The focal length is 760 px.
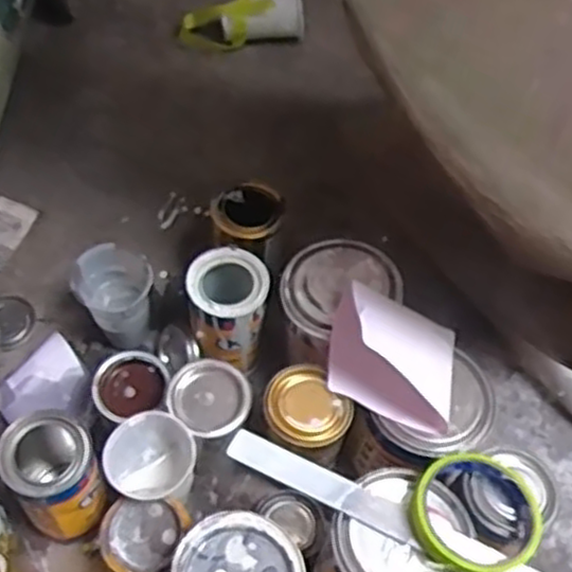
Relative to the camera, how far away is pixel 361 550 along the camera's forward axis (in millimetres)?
572

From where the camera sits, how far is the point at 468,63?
474mm

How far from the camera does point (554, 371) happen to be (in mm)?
795

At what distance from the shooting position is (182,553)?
1.931 ft

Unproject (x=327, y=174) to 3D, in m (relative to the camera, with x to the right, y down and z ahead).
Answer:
(0.051, -0.141, 0.970)

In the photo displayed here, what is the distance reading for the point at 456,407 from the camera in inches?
25.28

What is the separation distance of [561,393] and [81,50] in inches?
30.65

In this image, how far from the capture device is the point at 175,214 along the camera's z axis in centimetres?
93.2

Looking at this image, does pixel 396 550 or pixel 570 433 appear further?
pixel 570 433

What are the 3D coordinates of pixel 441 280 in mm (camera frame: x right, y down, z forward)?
(176, -6, 887)

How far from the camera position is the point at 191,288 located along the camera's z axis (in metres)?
0.701

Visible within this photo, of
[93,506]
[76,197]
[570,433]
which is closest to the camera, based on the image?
[93,506]

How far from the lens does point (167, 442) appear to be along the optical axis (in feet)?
2.283

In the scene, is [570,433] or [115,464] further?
[570,433]

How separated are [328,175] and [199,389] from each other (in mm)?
393

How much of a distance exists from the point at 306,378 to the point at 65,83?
0.605 m

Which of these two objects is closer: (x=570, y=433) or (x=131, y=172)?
(x=570, y=433)

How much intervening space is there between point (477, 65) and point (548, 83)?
0.151 feet

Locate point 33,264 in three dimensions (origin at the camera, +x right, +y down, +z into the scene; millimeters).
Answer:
(-299, -25, 877)

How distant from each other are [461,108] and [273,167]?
1.590 ft

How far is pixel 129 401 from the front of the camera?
717 millimetres

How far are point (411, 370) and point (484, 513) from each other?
12.4cm

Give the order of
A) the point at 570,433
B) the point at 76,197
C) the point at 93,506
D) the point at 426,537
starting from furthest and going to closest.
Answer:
the point at 76,197, the point at 570,433, the point at 93,506, the point at 426,537
